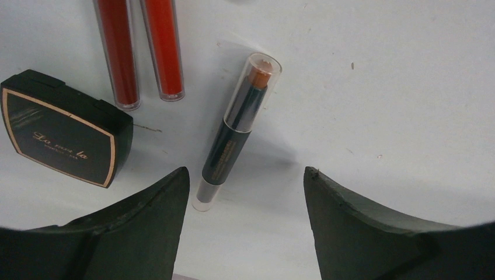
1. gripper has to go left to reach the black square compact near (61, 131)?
Yes.
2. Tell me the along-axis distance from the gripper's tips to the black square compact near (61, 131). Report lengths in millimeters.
~14 millimeters.
